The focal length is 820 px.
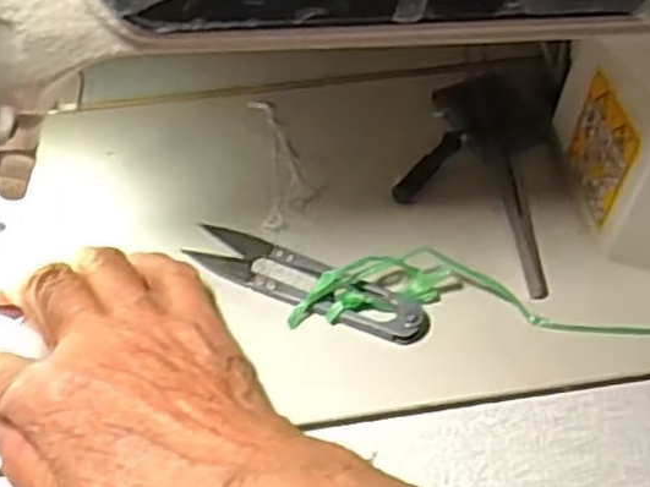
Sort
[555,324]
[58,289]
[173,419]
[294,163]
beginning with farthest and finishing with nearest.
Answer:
[294,163]
[555,324]
[58,289]
[173,419]

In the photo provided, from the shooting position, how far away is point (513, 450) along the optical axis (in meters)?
0.292

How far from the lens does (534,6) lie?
0.205m

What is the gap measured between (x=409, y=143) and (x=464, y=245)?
0.059 meters

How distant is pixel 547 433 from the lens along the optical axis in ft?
0.972

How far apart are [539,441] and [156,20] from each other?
0.198 m

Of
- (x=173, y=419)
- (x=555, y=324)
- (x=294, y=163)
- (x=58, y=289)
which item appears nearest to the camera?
(x=173, y=419)

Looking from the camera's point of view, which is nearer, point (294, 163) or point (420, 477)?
point (420, 477)

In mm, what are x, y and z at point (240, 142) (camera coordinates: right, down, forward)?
(-39, -46, 375)

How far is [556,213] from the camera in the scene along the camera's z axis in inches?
13.97

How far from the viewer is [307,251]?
34.1 centimetres

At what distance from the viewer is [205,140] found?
0.375 metres

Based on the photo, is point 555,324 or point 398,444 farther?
point 555,324

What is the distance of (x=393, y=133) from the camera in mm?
379

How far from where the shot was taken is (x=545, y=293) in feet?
1.088

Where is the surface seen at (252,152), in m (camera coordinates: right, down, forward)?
(-0.033, -0.041, 0.371)

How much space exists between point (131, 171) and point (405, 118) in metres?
0.128

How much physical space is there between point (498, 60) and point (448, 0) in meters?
0.206

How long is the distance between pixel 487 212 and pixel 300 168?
0.084m

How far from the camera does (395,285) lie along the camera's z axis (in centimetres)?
33.1

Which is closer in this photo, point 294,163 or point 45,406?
point 45,406

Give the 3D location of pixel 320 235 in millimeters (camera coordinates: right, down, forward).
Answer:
(-2, -3, 346)
